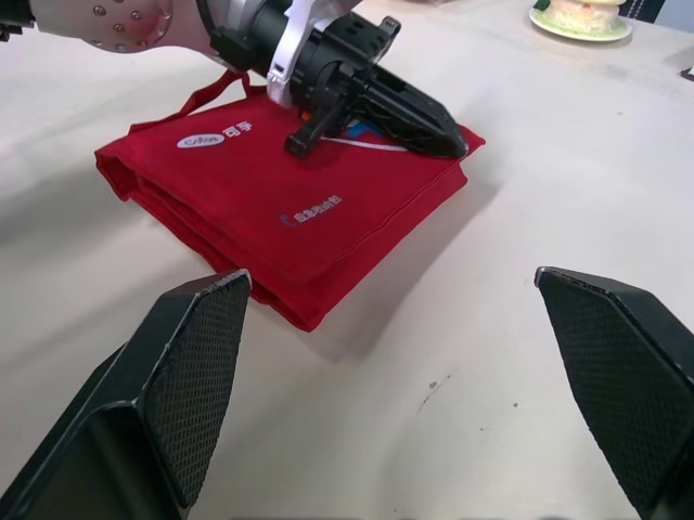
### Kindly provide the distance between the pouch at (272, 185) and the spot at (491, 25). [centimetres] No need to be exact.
43 cm.

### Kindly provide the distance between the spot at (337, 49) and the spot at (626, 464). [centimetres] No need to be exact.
23 cm.

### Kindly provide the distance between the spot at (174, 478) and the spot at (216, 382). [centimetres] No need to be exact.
2 cm.

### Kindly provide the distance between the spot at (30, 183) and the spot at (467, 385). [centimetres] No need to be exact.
32 cm.

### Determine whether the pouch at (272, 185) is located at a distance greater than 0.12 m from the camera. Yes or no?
Yes.

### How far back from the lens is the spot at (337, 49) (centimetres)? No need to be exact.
23 cm.

